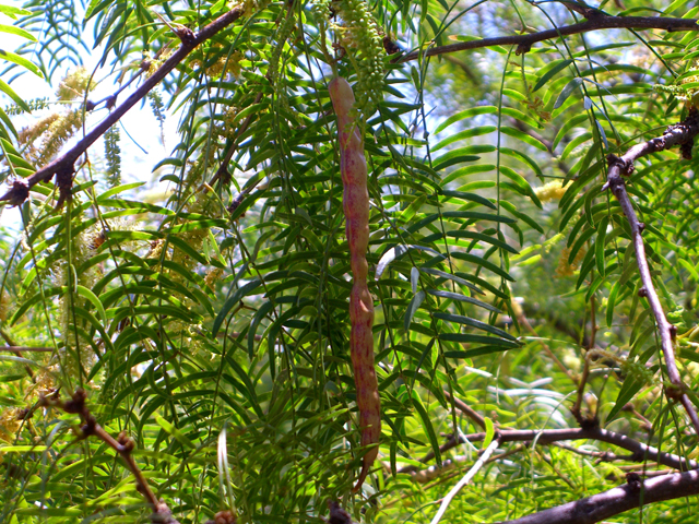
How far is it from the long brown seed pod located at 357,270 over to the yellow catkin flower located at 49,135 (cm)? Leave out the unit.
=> 18.9
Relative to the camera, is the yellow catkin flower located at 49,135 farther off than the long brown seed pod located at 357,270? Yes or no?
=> Yes
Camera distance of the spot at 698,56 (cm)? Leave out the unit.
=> 44.9
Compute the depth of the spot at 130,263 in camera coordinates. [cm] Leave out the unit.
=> 42.1
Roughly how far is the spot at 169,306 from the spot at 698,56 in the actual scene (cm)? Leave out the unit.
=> 29.0
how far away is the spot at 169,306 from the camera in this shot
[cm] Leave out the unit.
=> 41.5
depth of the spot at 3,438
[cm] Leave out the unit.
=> 43.1
